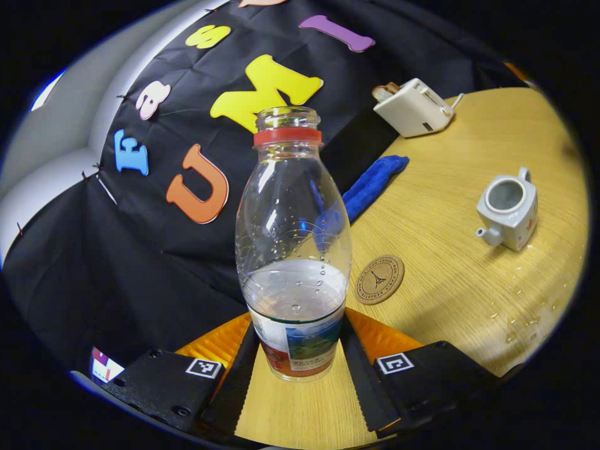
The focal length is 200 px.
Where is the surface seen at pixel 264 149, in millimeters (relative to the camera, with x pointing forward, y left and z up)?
(89, 17, 41)

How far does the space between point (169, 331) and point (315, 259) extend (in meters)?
0.80

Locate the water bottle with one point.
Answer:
(294,250)

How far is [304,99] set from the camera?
1.717 ft

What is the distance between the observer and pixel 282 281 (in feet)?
0.28

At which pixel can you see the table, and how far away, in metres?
(451, 187), 0.264 metres

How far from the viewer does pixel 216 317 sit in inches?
27.46

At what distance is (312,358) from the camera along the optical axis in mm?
102

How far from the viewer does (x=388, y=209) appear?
1.302 feet

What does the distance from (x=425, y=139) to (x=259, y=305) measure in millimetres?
616

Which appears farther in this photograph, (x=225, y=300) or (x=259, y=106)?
(x=225, y=300)

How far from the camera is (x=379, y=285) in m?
0.26

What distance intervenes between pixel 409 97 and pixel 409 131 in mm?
174

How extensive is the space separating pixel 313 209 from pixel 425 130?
566 mm

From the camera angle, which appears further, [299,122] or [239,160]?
[239,160]

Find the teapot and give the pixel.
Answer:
(506, 211)

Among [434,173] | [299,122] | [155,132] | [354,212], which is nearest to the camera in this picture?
[299,122]

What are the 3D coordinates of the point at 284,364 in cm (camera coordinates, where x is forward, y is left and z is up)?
(10.5, 1.1, -10.9)

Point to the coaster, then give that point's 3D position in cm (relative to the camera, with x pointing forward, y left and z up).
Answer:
[379,280], at (26.8, -11.8, -9.2)

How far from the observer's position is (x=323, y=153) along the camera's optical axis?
1.925 feet

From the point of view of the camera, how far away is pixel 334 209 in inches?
3.55
